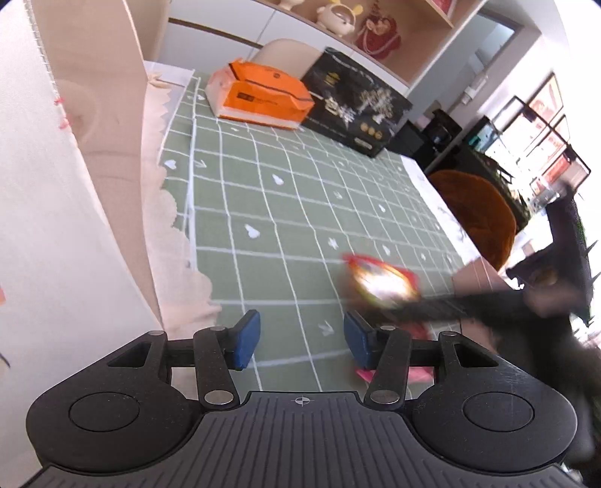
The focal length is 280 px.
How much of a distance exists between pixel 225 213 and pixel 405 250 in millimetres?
278

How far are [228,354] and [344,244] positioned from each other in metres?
0.261

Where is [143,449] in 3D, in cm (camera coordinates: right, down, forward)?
(-3.1, 4.0, 3.8)

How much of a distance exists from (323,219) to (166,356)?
0.927 ft

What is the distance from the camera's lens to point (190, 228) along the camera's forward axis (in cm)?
23.2

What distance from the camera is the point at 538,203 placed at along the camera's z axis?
1672 mm

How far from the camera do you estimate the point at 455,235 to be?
60.0cm

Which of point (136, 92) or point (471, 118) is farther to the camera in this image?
point (471, 118)

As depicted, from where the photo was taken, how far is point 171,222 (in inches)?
8.73

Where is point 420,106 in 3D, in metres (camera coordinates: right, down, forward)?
(1.258, -1.493, 2.510)

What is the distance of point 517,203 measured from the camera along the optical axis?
5.540ft

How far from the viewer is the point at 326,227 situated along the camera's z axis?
34.0cm

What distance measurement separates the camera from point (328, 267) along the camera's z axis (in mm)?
295

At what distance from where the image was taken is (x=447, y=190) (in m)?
1.125

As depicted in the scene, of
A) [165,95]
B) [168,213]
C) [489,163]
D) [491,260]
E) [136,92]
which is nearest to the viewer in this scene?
[168,213]

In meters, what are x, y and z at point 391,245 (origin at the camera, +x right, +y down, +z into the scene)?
(0.133, -0.004, 0.398)

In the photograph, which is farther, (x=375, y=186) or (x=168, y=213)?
(x=375, y=186)

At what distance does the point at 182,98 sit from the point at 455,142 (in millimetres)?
2465

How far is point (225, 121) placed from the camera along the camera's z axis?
0.372 meters

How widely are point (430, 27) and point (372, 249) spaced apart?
162.8cm

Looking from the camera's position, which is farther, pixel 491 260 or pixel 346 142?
pixel 491 260

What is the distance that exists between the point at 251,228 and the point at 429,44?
1.606 metres

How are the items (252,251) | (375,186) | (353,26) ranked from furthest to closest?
(353,26)
(375,186)
(252,251)
